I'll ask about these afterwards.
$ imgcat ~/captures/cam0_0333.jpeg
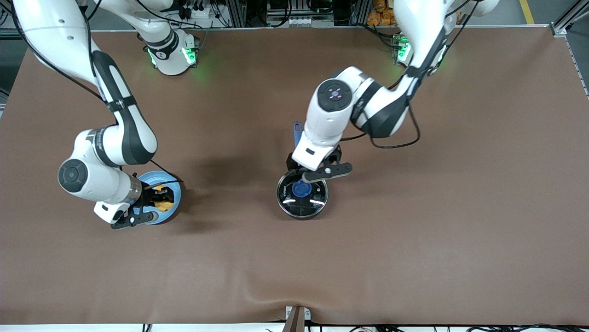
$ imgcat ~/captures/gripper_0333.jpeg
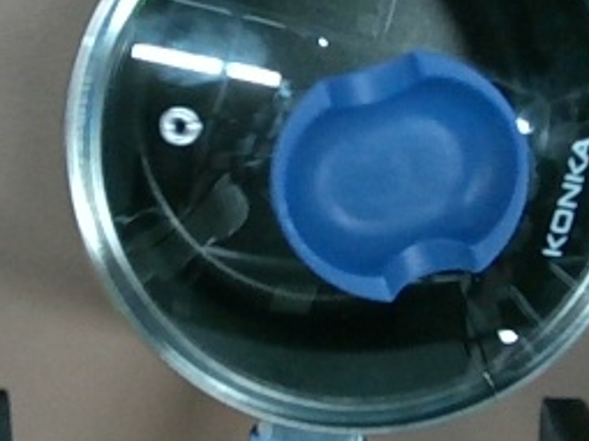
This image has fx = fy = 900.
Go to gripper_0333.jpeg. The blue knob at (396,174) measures 6 cm across.
